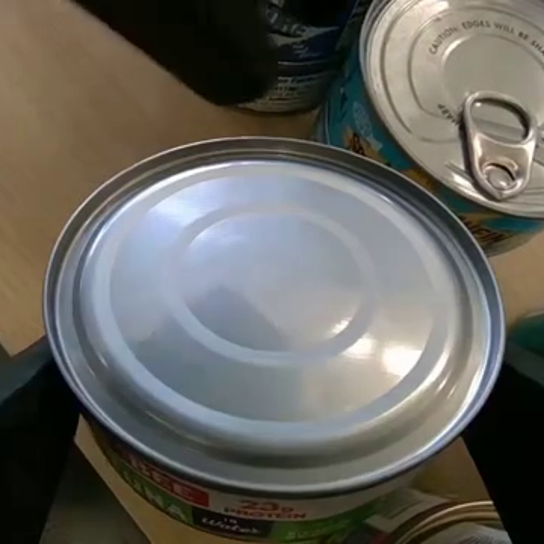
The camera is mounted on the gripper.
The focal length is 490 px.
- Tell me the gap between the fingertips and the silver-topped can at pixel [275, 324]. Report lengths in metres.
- 0.025 metres in a straight line.
